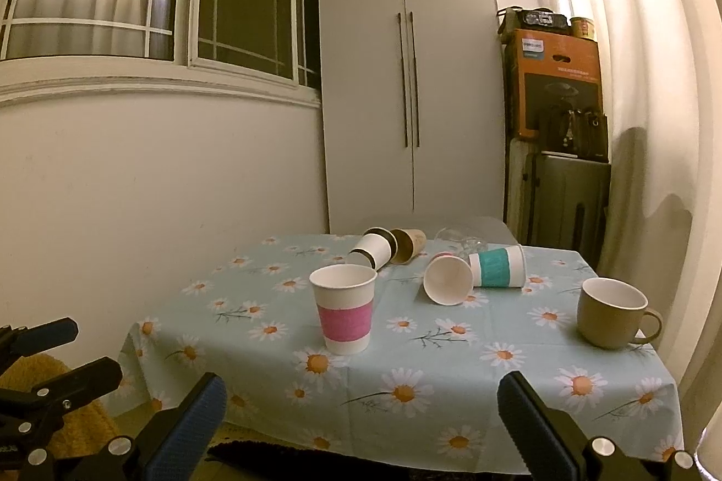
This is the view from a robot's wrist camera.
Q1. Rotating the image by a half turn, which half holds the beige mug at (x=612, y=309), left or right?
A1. left

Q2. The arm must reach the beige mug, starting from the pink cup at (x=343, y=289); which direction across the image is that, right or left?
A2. right

